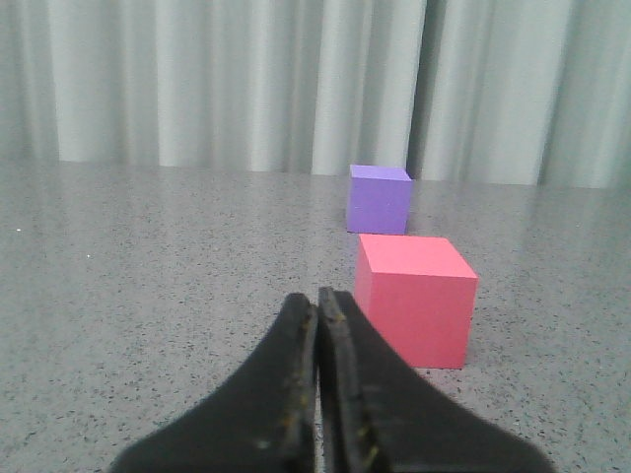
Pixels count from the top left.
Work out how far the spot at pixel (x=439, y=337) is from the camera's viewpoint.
I'd say 28.2 cm.
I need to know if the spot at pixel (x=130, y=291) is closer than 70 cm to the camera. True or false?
true
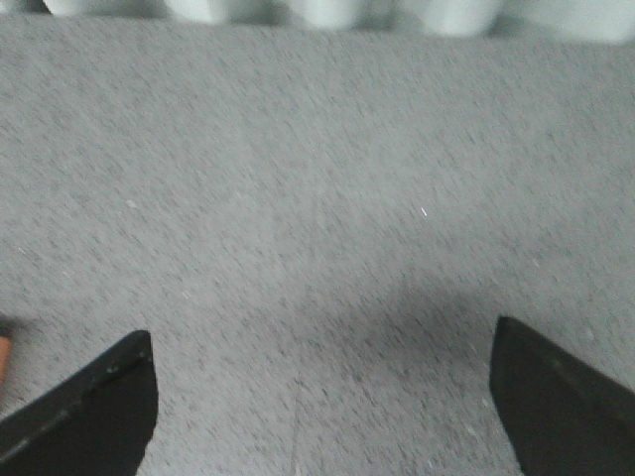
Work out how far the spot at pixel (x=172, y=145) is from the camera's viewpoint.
I'd say 42.8 cm.
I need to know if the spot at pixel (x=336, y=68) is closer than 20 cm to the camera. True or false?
false
